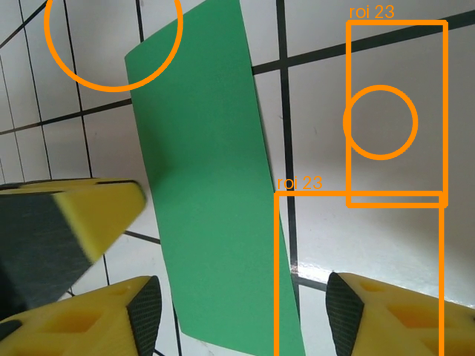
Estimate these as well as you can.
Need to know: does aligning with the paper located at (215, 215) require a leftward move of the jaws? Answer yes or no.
Yes.
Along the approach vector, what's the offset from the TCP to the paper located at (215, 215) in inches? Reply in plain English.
Along where the gripper points, the separation between its tips and the paper located at (215, 215) is 2.9in.
